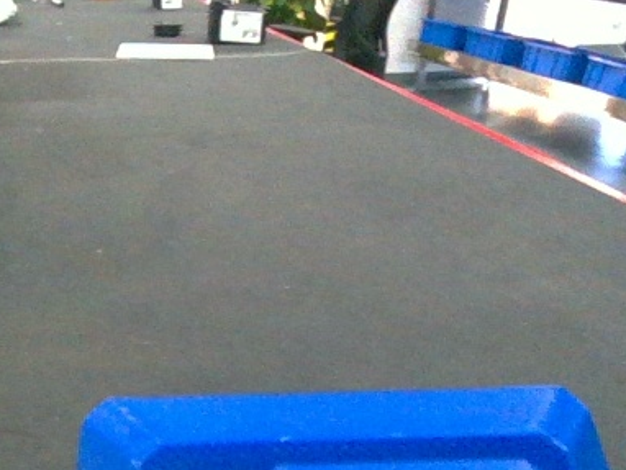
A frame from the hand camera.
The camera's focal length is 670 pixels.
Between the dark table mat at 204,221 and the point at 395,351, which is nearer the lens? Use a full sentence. In the depth comparison of the point at 395,351 and the dark table mat at 204,221, the closer one is the point at 395,351.
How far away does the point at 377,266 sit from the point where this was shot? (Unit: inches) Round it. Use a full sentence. The point at 377,266 sits 25 inches from the camera.
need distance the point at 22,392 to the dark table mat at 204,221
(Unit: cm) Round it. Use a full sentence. The segment joining the point at 22,392 and the dark table mat at 204,221 has a length of 31 centimetres.
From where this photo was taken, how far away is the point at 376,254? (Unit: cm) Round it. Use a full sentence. The range from the camera to the point at 376,254 is 65 centimetres.
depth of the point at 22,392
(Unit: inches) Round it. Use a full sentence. From where the picture was taken, the point at 22,392 is about 16 inches away.
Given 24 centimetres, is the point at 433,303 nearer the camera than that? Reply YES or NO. NO
